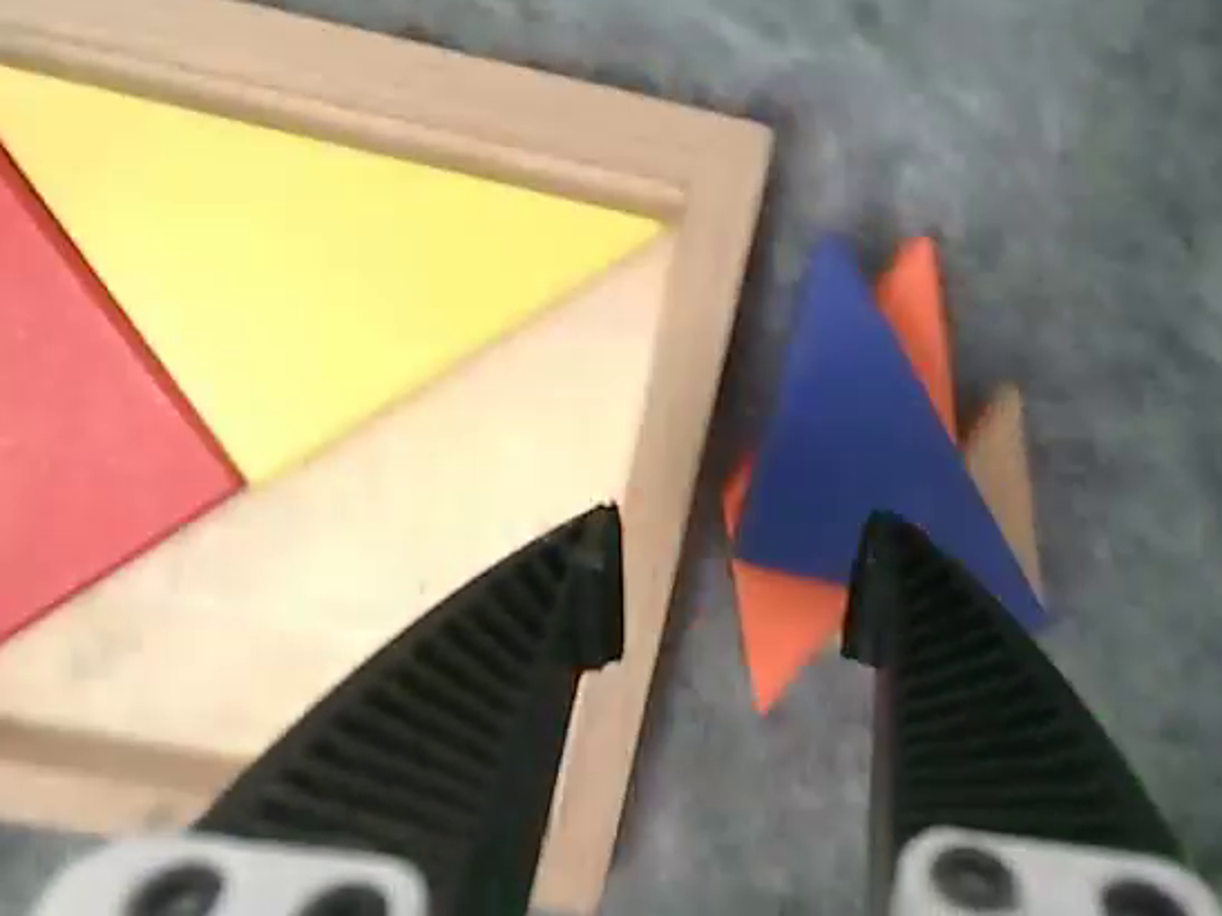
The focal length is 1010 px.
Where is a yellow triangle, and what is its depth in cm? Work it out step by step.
Position in the image: (304, 278)
Endpoints: (236, 462), (312, 140)
Span in the image = sqrt((312 - 236)**2 + (462 - 140)**2) = 331 px
Real span ~ 4.7 cm
Distance = focal length * real span / span in the image = 1010 * 4.7 / 331 = 14.3 cm
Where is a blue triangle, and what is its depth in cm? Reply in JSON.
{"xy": [854, 445], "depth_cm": 14.2}
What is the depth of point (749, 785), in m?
0.167
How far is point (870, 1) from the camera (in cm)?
14.7
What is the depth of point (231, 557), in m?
0.154
